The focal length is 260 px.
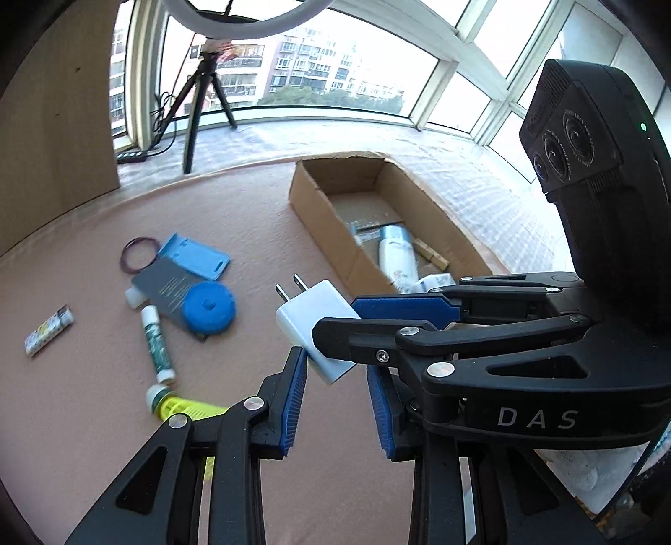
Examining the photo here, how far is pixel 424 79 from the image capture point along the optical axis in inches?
25.97

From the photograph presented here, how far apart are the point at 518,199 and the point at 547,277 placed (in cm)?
101.4

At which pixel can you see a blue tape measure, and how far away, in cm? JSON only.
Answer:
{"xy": [209, 308], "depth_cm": 20.5}

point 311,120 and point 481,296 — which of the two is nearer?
point 481,296

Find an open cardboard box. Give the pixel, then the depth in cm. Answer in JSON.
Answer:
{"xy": [319, 218], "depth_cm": 28.0}

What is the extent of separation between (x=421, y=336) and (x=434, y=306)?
47mm

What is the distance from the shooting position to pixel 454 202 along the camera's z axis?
1.700ft

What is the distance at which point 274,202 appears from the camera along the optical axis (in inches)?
12.88

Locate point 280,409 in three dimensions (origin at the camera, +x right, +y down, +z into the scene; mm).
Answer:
(-18, 40, 75)

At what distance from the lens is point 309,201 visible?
28.6 centimetres

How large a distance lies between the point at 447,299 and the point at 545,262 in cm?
72.4

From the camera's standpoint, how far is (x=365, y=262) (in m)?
0.237

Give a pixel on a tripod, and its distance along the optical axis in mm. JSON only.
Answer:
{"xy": [197, 105], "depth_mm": 270}

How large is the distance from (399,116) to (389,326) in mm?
960

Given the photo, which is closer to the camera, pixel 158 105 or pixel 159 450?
pixel 159 450

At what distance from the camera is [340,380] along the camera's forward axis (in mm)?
223

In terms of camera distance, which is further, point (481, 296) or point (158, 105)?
point (158, 105)

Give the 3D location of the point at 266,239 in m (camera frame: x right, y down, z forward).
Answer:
(-0.082, -0.053, 0.286)

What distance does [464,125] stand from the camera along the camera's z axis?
1.097 m

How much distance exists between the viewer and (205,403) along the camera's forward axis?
174 millimetres

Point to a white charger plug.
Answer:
[309,323]
